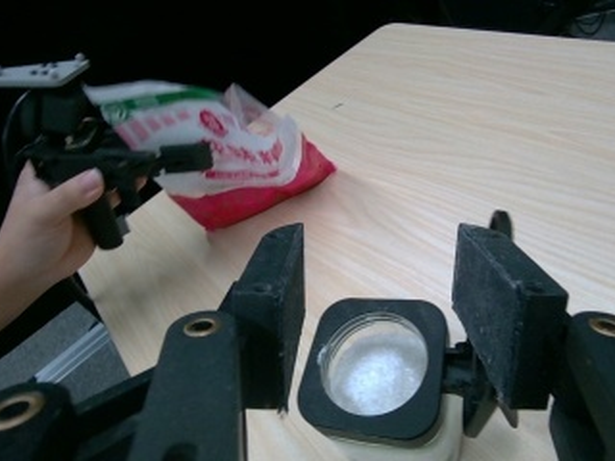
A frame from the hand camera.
please estimate depth for the surface at x=460, y=162
[cm] Answer in JSON.
Answer: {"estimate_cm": 40.1}
please estimate depth for the surface at x=302, y=394
[cm] Answer in JSON.
Answer: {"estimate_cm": 21.4}
please estimate depth for the surface at x=312, y=194
[cm] Answer in JSON.
Answer: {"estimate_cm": 45.4}
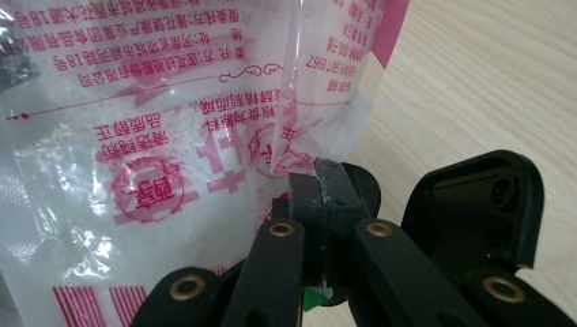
please estimate depth for the surface at x=434, y=119
[cm] Answer in JSON.
Answer: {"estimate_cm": 23.6}
please estimate depth for the surface at x=403, y=202
[cm] Answer in JSON.
Answer: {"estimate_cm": 22.8}
please estimate depth for the surface at x=444, y=154
[cm] Answer in JSON.
Answer: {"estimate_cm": 22.9}
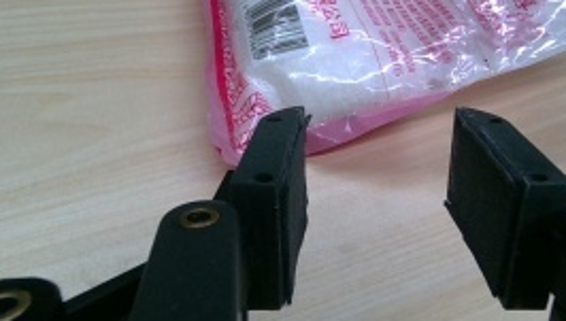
please estimate depth for the surface at x=518, y=1
[cm] Answer in JSON.
Answer: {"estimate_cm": 18.5}
please estimate depth for the surface at x=47, y=39
[cm] Answer in JSON.
Answer: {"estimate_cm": 20.8}
please estimate depth for the surface at x=364, y=134
[cm] Answer in JSON.
Answer: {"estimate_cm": 19.6}
